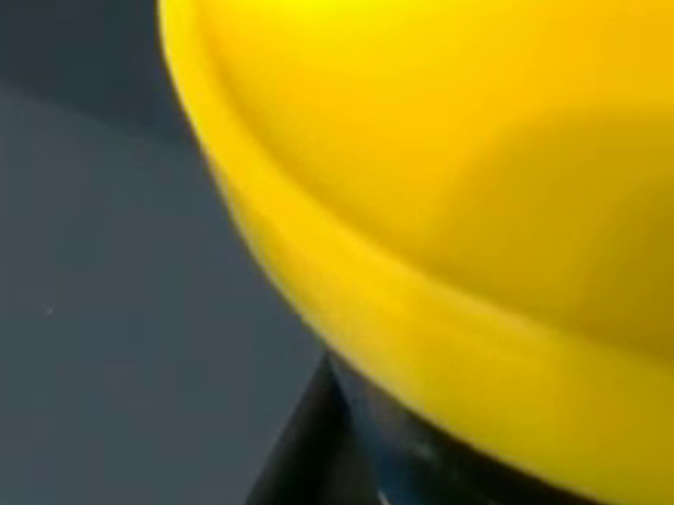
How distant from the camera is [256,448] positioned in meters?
0.268

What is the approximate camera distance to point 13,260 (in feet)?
1.017

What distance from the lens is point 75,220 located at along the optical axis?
317 mm

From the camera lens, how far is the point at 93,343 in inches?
11.45

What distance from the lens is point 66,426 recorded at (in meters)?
0.276

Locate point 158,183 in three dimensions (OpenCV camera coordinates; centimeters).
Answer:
(-5.1, -2.0, 32.4)

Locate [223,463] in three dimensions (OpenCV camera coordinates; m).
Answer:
(-0.027, 0.054, 0.266)

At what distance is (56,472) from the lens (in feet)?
0.881

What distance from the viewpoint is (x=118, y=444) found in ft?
0.893

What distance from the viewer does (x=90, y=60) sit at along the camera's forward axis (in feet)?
1.172

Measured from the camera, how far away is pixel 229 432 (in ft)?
0.889
